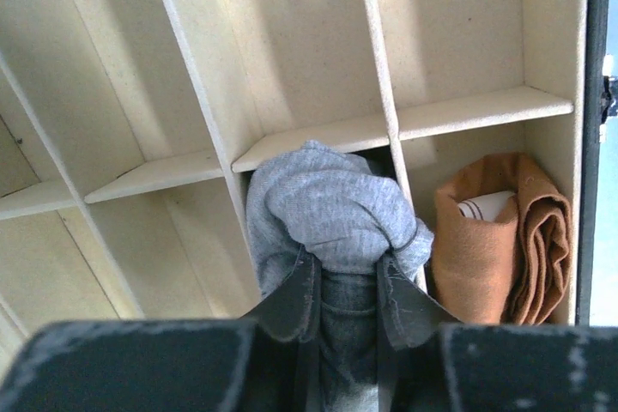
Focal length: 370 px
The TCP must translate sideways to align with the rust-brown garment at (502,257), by 5 cm to the right.
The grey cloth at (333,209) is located 4 cm from the end effector's fingertips.
